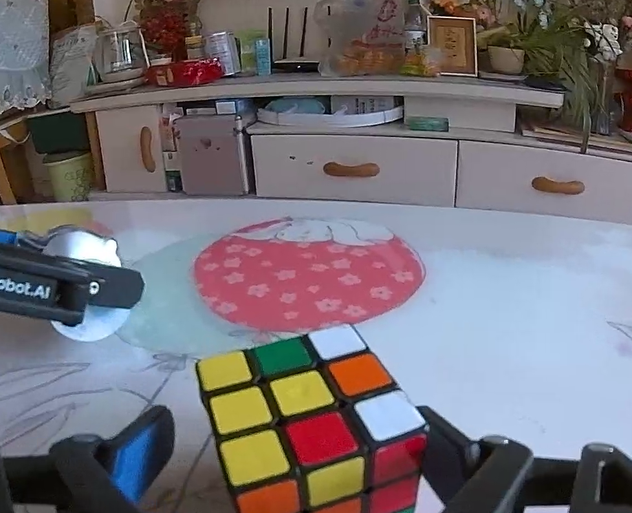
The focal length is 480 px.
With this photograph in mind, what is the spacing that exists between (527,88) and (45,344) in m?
1.129

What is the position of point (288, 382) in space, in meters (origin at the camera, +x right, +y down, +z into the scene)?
(-0.007, 0.030, 0.111)

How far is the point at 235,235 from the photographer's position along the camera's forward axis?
32.2 cm

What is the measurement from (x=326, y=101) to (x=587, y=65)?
2.297 ft

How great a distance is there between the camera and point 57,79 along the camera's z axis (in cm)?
145.7

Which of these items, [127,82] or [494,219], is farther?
[127,82]

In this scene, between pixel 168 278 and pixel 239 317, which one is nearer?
pixel 239 317

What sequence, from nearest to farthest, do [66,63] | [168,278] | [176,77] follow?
[168,278] → [176,77] → [66,63]

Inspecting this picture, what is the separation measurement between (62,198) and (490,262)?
5.183ft

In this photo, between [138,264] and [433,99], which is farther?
[433,99]

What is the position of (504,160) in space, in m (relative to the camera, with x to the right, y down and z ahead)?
(0.455, -0.239, 1.076)

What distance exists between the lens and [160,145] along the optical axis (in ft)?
4.269

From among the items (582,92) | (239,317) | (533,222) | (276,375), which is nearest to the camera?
(276,375)

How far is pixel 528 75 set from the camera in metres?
1.096

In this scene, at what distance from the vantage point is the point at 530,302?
0.233 m

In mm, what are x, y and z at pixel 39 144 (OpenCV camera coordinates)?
(-972, -422, 1458)

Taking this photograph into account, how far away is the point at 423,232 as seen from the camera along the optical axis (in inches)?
12.11

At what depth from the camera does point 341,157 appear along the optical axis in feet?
3.871

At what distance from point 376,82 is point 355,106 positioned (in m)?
0.102

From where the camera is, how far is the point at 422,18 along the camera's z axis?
1128mm

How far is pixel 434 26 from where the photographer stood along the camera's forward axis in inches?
44.03

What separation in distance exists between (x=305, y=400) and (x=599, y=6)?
1359 millimetres

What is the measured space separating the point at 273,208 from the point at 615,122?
1.177 meters
